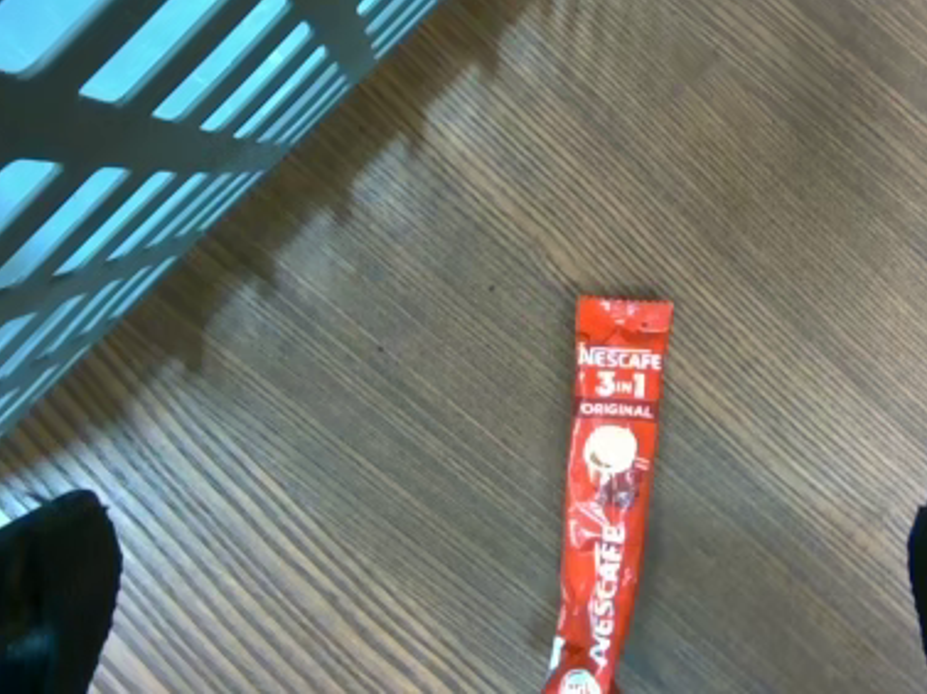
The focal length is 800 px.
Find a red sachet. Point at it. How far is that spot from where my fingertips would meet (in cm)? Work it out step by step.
Where the fingertips would meet: pixel (511, 535), depth ≈ 9.5 cm
Red sachet: pixel (623, 326), depth ≈ 28.5 cm
Forward = object depth − fingertip depth = 28.5 − 9.5 = 19.0 cm
Right of the fingertips ≈ 3.8 cm
Down from the fingertips ≈ -0.8 cm
Total distance = √(forward² + right² + down²) = √(19.0² + 3.8² + (-0.8)²) = 19.4 cm
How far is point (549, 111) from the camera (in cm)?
29.0
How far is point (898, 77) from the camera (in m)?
0.296
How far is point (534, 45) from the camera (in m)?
0.289
